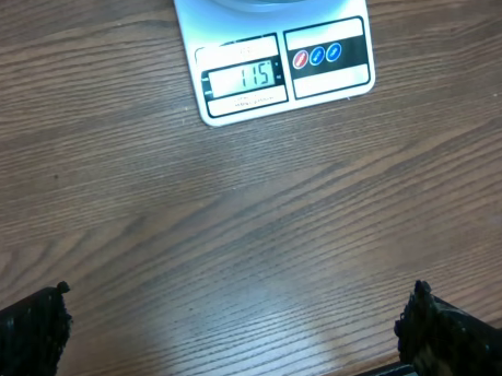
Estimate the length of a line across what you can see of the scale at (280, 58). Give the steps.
Physical size ≈ 15.3 cm
Edges: (188, 58), (368, 18)
Size in pixels = √((368 − 188)² + (58 − 18)²) = 184 px
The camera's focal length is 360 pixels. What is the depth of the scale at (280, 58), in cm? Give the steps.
Depth = focal length × physical size ÷ size in pixels = 360 × 15.3 ÷ 184 = 29.9 cm
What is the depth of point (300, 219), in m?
0.324
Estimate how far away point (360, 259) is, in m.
0.333
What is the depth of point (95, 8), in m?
0.291
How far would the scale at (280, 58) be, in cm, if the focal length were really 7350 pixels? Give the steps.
Depth = focal length × physical size ÷ size in pixels = 7350 × 15.3 ÷ 184 = 611.2 cm
